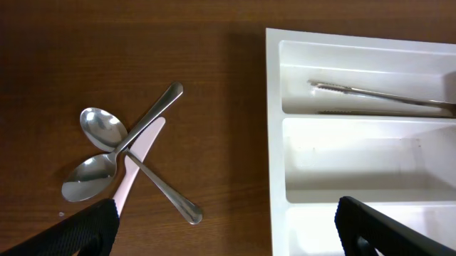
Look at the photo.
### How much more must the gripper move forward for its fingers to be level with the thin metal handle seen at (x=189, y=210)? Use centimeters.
14.0 cm ahead.

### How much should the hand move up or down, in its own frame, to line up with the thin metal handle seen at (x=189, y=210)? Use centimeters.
You'd move 14.3 cm down.

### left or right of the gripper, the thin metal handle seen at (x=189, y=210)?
That's left.

